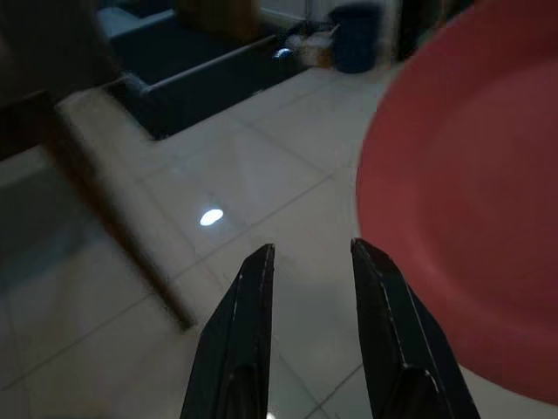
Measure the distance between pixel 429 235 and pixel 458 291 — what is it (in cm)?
3.3

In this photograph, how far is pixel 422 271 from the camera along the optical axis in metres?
0.205

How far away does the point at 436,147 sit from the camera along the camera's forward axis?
0.639ft

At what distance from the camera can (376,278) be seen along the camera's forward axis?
8.6 cm

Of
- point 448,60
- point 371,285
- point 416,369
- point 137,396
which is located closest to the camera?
point 416,369

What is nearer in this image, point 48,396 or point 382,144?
point 382,144

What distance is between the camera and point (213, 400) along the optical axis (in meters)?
0.063

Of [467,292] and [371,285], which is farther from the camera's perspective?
[467,292]

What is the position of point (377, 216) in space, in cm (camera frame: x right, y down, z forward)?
(5.7, 0.5, 21.5)

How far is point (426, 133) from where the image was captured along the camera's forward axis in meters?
0.195

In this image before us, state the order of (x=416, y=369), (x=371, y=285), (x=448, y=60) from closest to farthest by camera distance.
(x=416, y=369)
(x=371, y=285)
(x=448, y=60)

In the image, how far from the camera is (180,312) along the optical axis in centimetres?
90.4

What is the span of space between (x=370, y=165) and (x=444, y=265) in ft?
0.239

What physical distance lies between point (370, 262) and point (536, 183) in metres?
0.135

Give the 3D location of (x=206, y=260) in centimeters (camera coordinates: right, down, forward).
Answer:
(-23.0, 15.9, 107.7)

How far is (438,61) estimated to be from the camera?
188 mm

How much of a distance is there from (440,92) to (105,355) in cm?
101.1

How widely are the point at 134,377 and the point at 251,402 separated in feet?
3.154

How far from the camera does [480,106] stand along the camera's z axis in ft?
0.612

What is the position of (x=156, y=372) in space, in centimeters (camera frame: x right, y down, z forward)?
(-31.1, 40.5, 87.9)

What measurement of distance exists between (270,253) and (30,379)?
110.4 cm

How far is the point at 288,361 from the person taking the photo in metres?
0.874
